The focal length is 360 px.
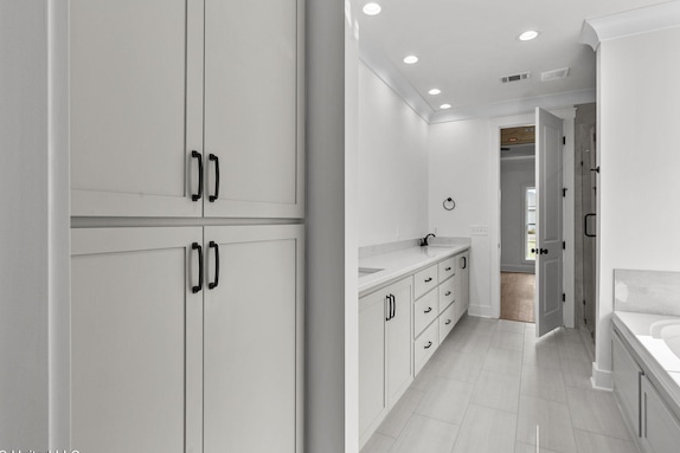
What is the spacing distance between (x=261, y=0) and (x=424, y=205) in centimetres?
375

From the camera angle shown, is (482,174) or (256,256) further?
(482,174)

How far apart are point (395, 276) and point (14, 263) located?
1814mm

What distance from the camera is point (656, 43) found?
7.79 ft

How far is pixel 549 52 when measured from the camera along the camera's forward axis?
2.97 m

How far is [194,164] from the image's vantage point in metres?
0.97

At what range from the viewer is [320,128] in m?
1.38

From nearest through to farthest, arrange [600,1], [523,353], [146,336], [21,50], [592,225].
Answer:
[21,50] → [146,336] → [600,1] → [523,353] → [592,225]

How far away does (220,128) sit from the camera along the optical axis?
1050 millimetres

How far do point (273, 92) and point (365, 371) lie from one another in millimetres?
1347

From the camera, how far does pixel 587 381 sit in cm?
264

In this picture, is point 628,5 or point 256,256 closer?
point 256,256

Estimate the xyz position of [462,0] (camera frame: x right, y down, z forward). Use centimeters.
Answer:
(82, -150, 232)

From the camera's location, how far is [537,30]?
2628 millimetres

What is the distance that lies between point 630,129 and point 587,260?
78.1 inches

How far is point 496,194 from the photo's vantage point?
436 centimetres

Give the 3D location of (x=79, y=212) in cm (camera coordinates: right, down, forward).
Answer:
(-52, -3, 74)

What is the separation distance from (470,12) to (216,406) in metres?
2.77

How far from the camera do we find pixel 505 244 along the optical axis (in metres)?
8.68

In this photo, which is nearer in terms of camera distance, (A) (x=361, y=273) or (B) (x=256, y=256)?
(B) (x=256, y=256)

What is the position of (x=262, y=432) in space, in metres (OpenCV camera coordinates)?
(-0.26, 0.69, 1.21)

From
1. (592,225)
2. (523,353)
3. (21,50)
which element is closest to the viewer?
(21,50)

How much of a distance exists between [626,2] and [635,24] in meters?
0.23
